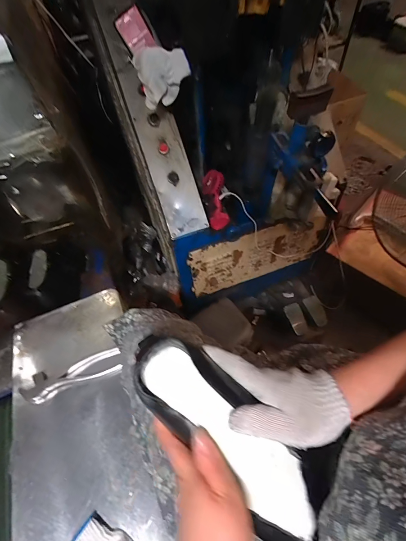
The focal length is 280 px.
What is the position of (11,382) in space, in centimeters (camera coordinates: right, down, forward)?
(-35.5, 20.7, 51.8)

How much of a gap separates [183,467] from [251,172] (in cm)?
86.8

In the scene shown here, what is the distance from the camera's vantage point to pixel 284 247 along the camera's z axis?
1133mm

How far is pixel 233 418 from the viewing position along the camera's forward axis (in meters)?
0.272

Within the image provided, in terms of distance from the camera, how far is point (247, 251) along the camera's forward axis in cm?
105.3

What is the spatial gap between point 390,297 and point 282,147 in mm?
965

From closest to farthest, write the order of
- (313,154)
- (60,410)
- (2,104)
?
(2,104)
(60,410)
(313,154)

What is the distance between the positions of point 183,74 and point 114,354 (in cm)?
64.8

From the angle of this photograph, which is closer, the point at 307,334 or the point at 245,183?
the point at 245,183

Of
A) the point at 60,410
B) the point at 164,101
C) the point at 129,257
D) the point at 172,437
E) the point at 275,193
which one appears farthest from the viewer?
the point at 129,257

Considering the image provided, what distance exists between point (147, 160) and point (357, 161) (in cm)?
184.2

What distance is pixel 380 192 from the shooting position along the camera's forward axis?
1.212m

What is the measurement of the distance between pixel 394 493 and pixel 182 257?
81.8 cm

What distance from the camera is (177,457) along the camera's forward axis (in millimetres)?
278

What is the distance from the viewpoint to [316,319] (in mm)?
1328

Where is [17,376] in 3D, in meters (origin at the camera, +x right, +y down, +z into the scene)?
(-0.345, 0.197, 0.522)

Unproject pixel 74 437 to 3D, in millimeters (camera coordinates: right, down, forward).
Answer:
(-212, 276, 464)

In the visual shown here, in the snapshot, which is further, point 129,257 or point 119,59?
point 129,257

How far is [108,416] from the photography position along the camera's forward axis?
1.569 ft

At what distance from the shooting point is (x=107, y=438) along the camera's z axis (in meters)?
0.460

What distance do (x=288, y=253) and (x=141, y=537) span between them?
1.018m

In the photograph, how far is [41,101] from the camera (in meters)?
0.422

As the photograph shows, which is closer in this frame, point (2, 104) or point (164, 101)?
point (2, 104)
